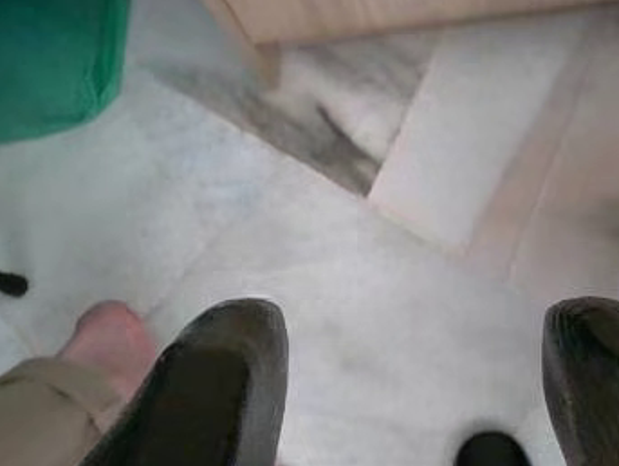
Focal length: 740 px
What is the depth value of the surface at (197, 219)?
29.3 in
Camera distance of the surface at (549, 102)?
27.0 in
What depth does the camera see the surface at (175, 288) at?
28.7 in
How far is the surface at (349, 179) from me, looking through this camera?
28.1 in
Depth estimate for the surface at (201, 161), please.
29.9 in
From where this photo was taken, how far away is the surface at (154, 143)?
30.7 in
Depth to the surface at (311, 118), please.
29.1 in
